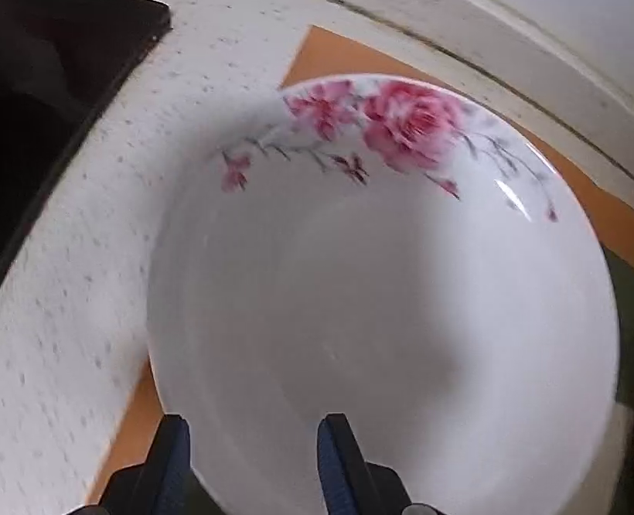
I'm wondering how far the pink-rose plate located at (381, 310) is from the speckled white countertop located at (61, 335). Answer in centimeters.
15.0 centimetres
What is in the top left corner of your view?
It's a flat, glossy black object with a straight edge, only partly in view.
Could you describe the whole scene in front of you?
I'm looking down at a round white plate decorated with pink flowers along one side, and it looks empty. It rests on something flat with orange-brown and dark green areas, on a speckled whitish counter. A dark, glossy object sits at one corner, and my two gripper fingers reach in over the near edge of the plate.
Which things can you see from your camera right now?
I can see a white plate with pink flowers, a speckled countertop, something flat and orange-brown under the plate, a black object in the corner, and my gripper's two fingers.
